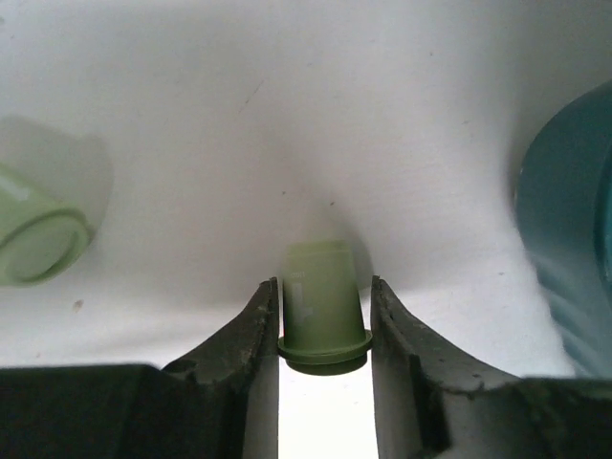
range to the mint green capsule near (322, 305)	0.122 meters
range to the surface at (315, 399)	0.153 meters
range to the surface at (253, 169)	0.138 meters
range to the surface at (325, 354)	0.117 meters
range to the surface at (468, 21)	0.128 meters
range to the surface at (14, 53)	0.133 meters
